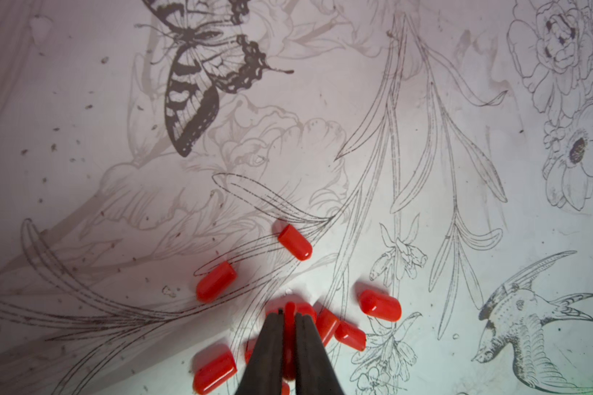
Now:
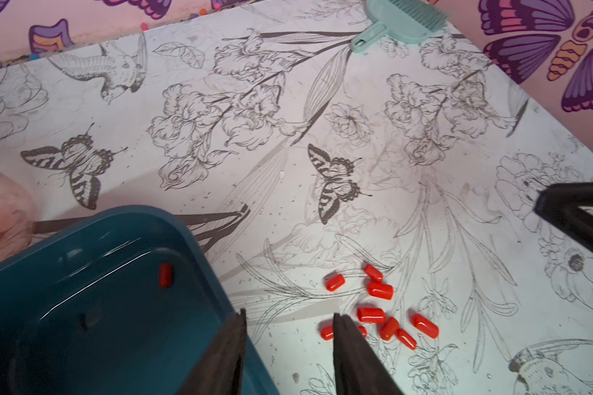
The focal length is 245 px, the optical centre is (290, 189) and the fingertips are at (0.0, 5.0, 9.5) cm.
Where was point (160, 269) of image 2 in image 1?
out of view
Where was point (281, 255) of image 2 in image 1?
[78, 252]
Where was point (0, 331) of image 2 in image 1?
out of view
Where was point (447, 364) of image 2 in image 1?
[405, 343]
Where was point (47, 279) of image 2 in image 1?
out of view
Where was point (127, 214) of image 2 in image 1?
out of view
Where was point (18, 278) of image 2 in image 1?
out of view
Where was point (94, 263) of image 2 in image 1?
out of view
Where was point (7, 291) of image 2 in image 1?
out of view
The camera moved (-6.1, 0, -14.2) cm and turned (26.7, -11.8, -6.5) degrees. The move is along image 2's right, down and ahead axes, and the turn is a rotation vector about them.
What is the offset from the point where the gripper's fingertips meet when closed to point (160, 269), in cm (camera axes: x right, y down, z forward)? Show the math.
Same point in image 1: out of view, so can't triangulate
Estimated depth ≈ 21.2 cm
Right of the camera ≈ -11.2 cm
Down from the camera ≈ 6.5 cm
From the fingertips = (right, down, depth) − fingertips = (-11.2, 6.5, 21.2) − (0.0, 5.0, 9.5) = (-11.2, 1.5, 11.7) cm
Between the fingers? no
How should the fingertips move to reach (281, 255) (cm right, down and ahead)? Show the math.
Same point in image 1: (78, 252)
Lens distortion: small
Corrected for the turn = (78, 252) rotated by (-26.7, 11.8, 6.5) degrees = (107, 351)
Shift in x = 107 − 281 = -174 px
Pixels from centre = 107 − 290 = -183 px
Depth = (focal length × move right − pixels from centre × move ahead) ÷ shift = (245 × (-6.1) − (-183) × (-14.2)) ÷ (-174) = (-1494.5 − 2598.6) ÷ (-174) = -4093.1 ÷ (-174) = 23.5 cm
Right of the camera ≈ -0.9 cm
Down from the camera ≈ 6.0 cm
From the fingertips = (right, down, depth) − fingertips = (-0.9, 6.0, 23.5) − (0.0, 5.0, 9.5) = (-0.9, 1.0, 14.0) cm
Between the fingers? no
